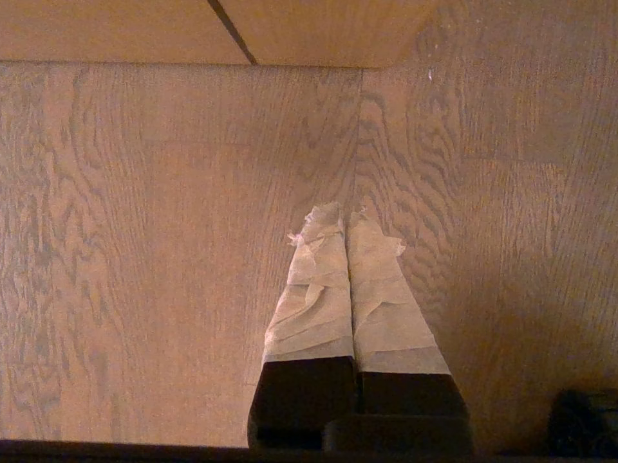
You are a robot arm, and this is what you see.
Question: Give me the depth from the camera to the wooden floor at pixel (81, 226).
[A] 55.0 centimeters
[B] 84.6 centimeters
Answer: A

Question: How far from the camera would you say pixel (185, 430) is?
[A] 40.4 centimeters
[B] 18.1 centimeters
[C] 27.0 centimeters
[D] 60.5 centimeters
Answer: D

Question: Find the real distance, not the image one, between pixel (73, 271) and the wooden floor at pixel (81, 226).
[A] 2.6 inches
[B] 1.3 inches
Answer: A

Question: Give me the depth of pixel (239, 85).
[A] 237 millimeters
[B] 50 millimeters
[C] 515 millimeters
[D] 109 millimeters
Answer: C

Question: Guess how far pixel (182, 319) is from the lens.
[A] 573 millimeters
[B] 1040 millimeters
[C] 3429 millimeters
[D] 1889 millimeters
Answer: A

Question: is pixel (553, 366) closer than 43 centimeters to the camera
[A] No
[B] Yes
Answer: A

